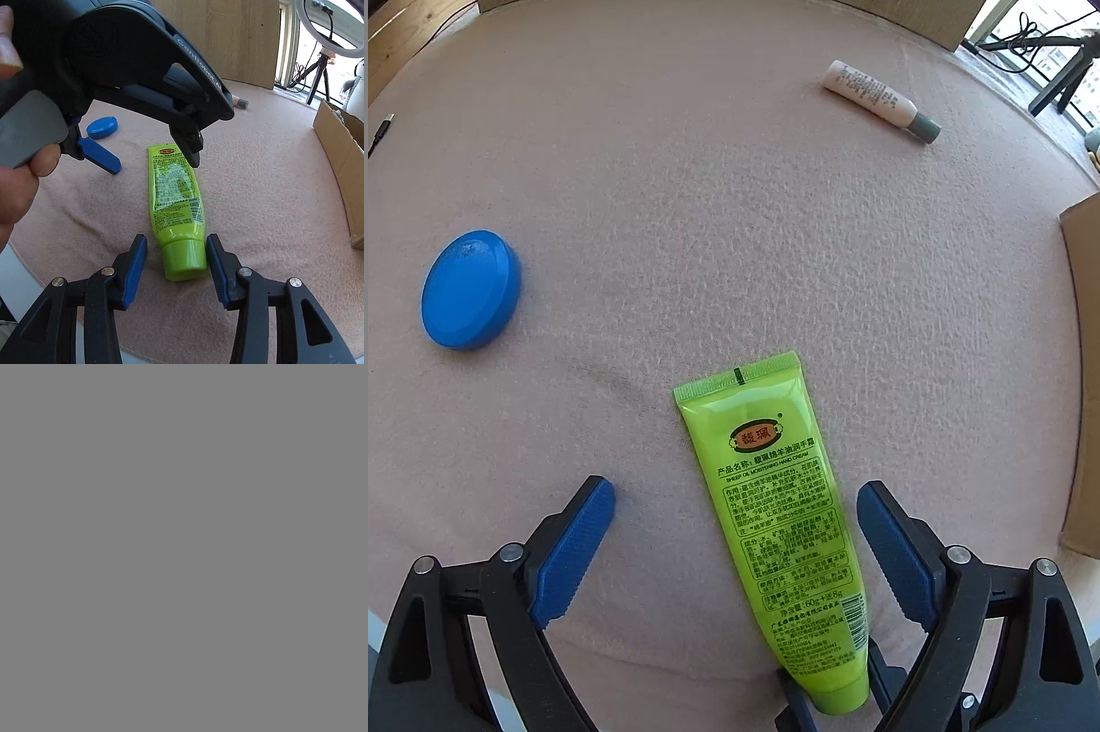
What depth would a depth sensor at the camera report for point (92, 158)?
14.1 cm.

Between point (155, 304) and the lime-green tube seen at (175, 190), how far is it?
9.0 cm.

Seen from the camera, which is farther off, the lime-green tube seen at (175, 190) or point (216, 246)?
The lime-green tube seen at (175, 190).

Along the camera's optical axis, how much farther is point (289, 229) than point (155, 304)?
3.4 cm.

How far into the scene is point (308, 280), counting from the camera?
9.8 cm.

